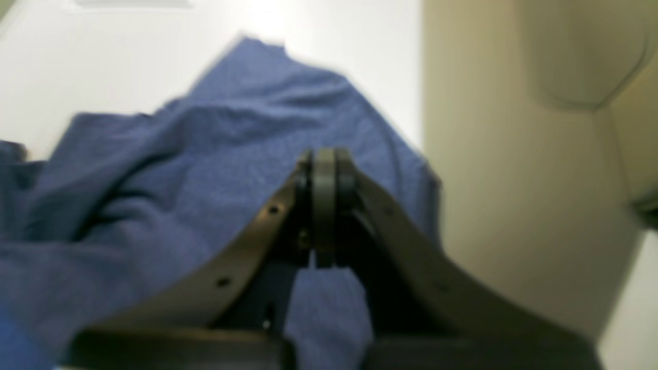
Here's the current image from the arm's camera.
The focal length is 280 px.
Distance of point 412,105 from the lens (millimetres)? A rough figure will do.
310 millimetres.
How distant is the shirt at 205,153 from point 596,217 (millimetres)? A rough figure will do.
382 millimetres.
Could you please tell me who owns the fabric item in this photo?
I'm sorry, but the photo doesn't show who owns it.
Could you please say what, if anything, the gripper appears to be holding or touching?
Nothing clearly held; contact is unclear
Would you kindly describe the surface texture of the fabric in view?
Soft, with folds and creases
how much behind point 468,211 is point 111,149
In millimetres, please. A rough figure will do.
45 millimetres.
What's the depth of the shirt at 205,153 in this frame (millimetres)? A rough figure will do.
300 millimetres.
